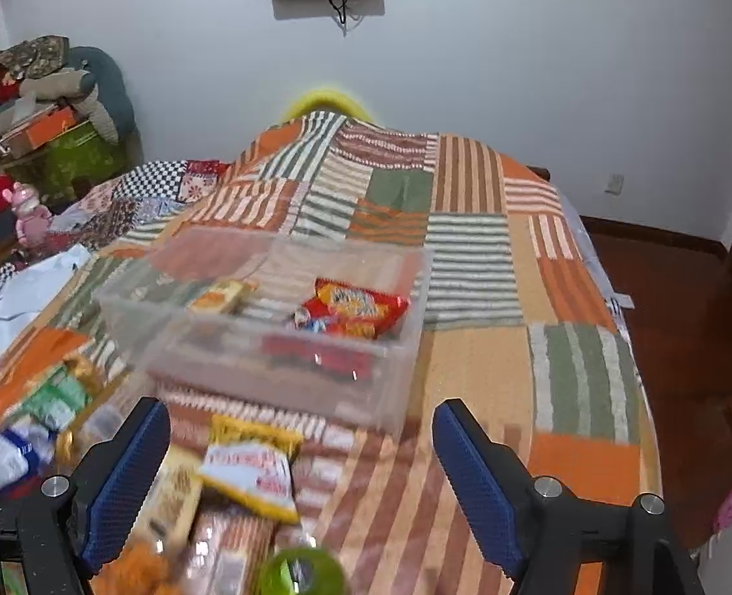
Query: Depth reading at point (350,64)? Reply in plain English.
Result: The distance from the camera to point (350,64) comes out to 4.4 feet.
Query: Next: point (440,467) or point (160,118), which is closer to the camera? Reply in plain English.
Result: Looking at point (440,467) and point (160,118), the camera sits closer to point (440,467).
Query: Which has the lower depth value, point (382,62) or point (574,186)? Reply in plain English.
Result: Of point (382,62) and point (574,186), nearest the camera position is point (382,62).
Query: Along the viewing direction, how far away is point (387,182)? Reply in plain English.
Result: Point (387,182) sits 2.2 feet from the camera.
